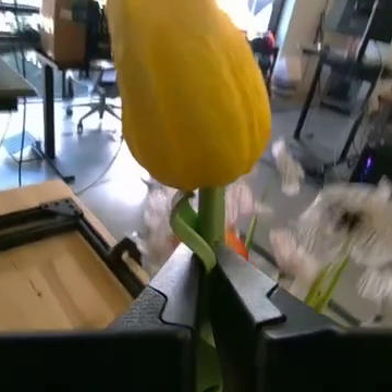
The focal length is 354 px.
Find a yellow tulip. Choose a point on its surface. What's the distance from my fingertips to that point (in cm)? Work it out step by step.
Where the fingertips would meet: pixel (207, 256), depth ≈ 10.9 cm
Yellow tulip: pixel (193, 93), depth ≈ 8.3 cm
Ahead = object depth − fingertip depth = 8.3 − 10.9 = -2.6 cm
Right of the fingertips ≈ -0.6 cm
Down from the fingertips ≈ -4.3 cm
Straight-line distance = √(ahead² + right² + down²) = √((-2.6)² + (-0.6)² + (-4.3)²) = 5.1 cm
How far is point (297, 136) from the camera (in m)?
3.624
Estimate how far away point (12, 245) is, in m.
0.580
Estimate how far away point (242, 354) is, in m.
0.068
